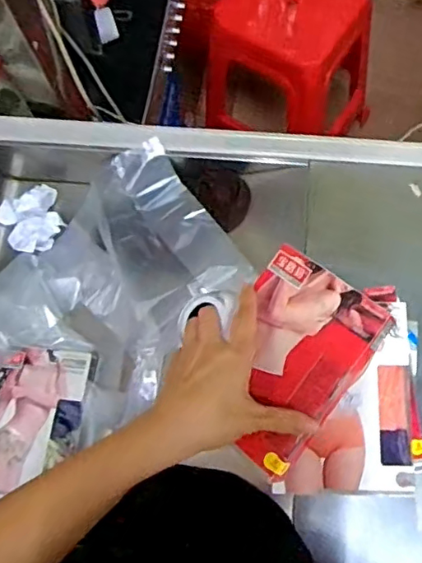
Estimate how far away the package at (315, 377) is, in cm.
48.3
